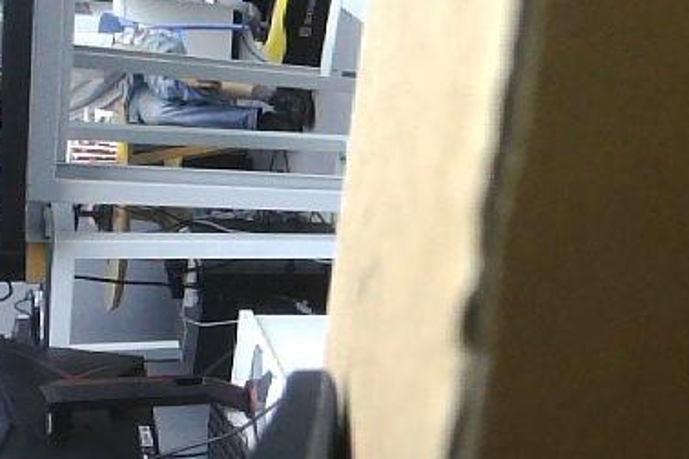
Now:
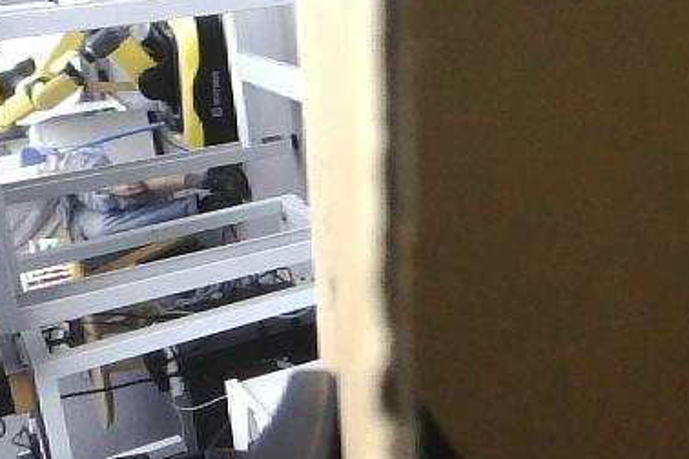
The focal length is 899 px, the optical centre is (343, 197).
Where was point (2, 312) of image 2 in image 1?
[39, 178]
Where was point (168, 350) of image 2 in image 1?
[192, 261]
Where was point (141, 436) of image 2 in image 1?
[141, 331]
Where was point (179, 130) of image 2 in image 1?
[262, 39]
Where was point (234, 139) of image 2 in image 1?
[314, 64]
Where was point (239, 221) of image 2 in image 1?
[294, 149]
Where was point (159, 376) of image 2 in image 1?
[176, 282]
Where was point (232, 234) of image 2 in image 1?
[283, 160]
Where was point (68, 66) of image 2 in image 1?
out of view
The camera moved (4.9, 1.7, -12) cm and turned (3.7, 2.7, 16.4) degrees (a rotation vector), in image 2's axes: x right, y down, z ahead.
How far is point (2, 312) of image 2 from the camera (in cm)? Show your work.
Same point in image 1: (39, 178)
Lens distortion: small
With the camera's turn undone = (39, 178) rotated by (-3.7, -2.7, -16.4) degrees = (6, 330)
Parallax in y = 330 − 312 = 18 px
Pixels from centre = 330 − 197 = 133 px
Depth = (focal length × move down − pixels from centre × move ahead) ÷ parallax = (899 × 1.7 − 133 × (-12)) ÷ 18 = (1528.3 − (-1596)) ÷ 18 = 3124.3 ÷ 18 = 173.6 cm
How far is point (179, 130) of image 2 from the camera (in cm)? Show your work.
Same point in image 1: (262, 39)
Lens distortion: small
With the camera's turn undone = (262, 39) rotated by (-3.7, -2.7, -16.4) degrees = (187, 132)
Parallax in x = 187 − 179 = 8 px, too small to triangulate
Estimated depth ≈ 343.7 cm
